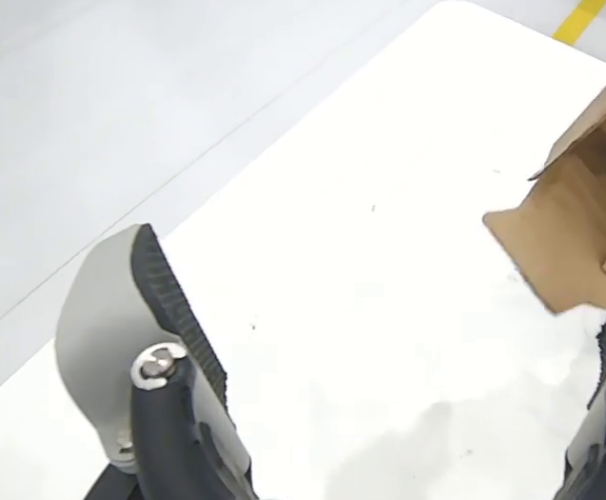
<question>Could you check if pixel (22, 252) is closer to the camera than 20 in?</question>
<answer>No</answer>
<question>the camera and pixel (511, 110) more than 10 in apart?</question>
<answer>Yes</answer>
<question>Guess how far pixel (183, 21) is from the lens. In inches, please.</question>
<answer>Roughly 72.8 in</answer>
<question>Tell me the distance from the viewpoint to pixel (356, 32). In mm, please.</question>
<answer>Roughly 1769 mm</answer>
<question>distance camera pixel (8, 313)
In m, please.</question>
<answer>Roughly 1.270 m</answer>
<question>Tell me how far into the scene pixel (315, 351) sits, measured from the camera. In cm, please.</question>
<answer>Roughly 42.1 cm</answer>
